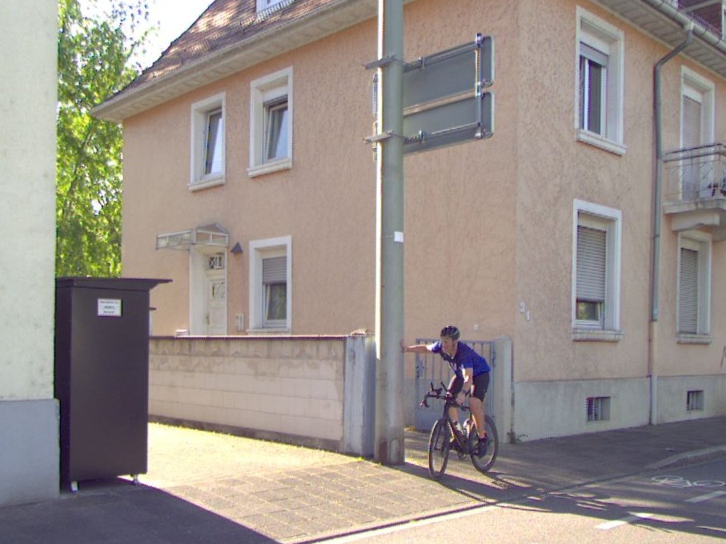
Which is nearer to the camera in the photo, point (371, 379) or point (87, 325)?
point (87, 325)

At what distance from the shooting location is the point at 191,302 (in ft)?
60.0

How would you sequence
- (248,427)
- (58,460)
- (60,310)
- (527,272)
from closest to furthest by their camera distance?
(58,460) < (60,310) < (248,427) < (527,272)

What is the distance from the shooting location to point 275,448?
9.88m

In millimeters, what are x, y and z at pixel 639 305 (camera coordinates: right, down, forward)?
(5055, 629, 15588)

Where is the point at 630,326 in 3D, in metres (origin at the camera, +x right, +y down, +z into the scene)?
(4.79, 1.00, 15.25)

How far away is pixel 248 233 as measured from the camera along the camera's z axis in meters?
17.0

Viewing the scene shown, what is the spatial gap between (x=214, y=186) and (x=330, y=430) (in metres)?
9.01

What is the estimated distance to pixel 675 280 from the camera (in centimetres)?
1678

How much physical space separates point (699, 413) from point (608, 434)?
491cm

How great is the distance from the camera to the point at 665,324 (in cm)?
1638

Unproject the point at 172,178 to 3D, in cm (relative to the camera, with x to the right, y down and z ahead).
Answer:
(-463, -220, 1903)

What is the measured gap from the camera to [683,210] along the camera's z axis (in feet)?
55.1

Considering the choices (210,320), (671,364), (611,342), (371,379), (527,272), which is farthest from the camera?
(210,320)

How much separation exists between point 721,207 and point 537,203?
17.3 feet

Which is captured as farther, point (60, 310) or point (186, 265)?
point (186, 265)

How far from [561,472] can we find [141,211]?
529 inches

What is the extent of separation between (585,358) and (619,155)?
361 centimetres

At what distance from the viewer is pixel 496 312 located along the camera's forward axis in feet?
42.0

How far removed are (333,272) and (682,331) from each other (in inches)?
284

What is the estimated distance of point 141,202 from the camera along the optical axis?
1995 centimetres

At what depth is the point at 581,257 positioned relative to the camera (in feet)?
47.1
